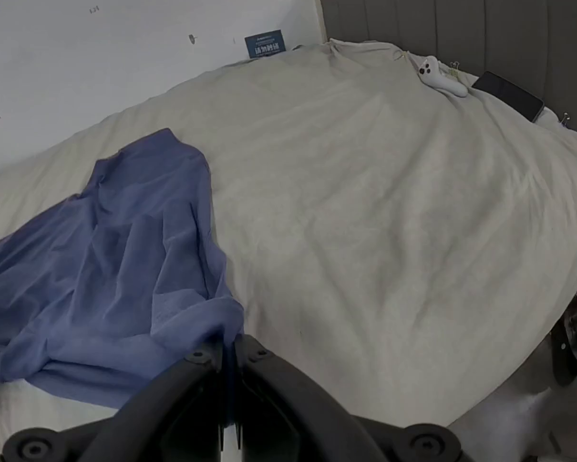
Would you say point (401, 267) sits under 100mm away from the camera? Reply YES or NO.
NO
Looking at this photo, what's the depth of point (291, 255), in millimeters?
about 256mm
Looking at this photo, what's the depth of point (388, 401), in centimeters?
about 15.5cm
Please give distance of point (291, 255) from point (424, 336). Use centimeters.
about 13.8cm
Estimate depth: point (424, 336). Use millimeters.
about 183mm
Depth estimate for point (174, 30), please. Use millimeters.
about 840mm
